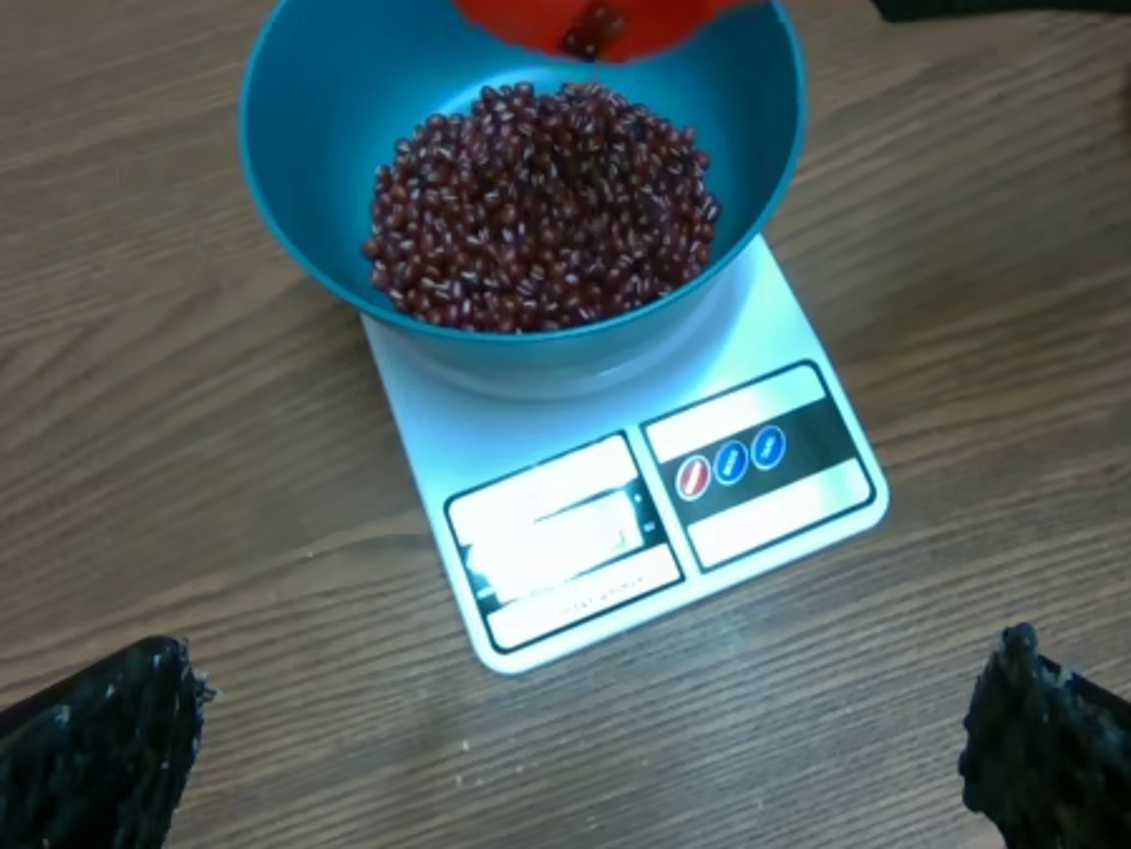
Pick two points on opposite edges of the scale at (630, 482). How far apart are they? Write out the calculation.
Actual size ≈ 15.0 cm
Edge pixels: (425, 503), (827, 362)
Apparent size = sqrt((827 - 425)^2 + (503 - 362)^2) = 426 px
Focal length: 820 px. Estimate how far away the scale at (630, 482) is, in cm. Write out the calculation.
Distance from the camera = focal length * actual size / apparent size = 820 * 15.0 / 426 = 28.9 cm
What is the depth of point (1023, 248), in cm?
33.4
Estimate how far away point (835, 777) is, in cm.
26.6
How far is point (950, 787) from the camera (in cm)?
26.4
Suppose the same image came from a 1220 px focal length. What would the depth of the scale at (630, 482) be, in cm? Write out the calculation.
Distance from the camera = focal length * actual size / apparent size = 1220 * 15.0 / 426 = 43.0 cm
